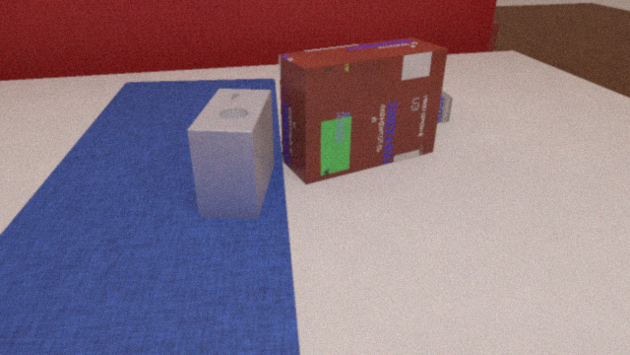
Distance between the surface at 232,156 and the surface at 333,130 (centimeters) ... 10.5
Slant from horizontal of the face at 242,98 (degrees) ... 1
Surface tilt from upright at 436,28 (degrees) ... 0
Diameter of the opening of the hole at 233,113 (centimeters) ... 2.5
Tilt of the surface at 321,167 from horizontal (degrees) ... 90
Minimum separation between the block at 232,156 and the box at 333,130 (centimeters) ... 1.0
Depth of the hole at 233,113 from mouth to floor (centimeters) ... 0.8
